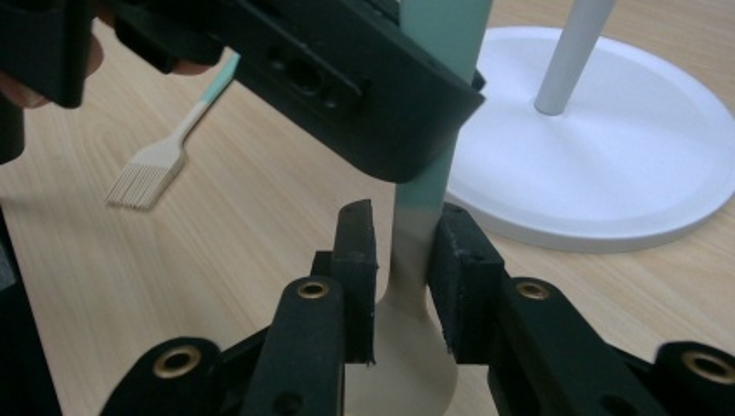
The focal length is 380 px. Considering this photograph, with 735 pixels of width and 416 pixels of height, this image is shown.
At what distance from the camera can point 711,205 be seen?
0.619ft

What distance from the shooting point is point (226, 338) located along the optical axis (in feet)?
0.563

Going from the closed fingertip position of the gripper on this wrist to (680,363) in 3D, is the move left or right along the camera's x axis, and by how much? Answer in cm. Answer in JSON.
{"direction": "right", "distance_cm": 3.7}

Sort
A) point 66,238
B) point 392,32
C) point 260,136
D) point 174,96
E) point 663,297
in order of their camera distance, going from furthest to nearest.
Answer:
point 174,96
point 260,136
point 66,238
point 663,297
point 392,32

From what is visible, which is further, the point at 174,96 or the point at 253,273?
the point at 174,96

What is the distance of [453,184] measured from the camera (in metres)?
0.208

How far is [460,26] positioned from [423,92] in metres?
0.015

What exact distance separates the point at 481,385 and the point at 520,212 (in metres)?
0.088

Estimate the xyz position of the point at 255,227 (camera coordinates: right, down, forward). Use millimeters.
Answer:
(-62, 11, 209)

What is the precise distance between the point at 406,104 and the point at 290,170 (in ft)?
0.589

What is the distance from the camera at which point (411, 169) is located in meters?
0.074

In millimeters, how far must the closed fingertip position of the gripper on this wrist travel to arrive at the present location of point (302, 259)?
95

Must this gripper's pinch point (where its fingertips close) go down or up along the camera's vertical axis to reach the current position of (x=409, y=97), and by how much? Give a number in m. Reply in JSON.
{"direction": "up", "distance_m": 0.025}

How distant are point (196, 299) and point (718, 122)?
31.5 centimetres

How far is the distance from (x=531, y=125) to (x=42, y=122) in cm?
34.9

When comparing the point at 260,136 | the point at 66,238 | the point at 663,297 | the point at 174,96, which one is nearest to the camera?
the point at 663,297

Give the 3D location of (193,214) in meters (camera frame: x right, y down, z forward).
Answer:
(-0.101, 0.004, 0.218)

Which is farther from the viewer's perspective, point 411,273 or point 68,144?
point 68,144

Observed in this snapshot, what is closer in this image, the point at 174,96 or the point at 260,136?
the point at 260,136

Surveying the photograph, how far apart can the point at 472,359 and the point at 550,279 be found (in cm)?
12.6

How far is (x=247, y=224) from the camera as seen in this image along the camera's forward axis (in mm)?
211

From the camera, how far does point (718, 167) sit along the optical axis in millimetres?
204

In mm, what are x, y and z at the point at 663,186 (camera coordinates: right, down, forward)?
(158, -11, 200)

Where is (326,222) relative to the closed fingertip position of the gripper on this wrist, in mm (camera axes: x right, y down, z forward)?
(-31, 2, 97)

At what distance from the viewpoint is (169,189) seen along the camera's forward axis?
0.231 m

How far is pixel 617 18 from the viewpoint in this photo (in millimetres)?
333

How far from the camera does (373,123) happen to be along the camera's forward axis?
6.8 cm
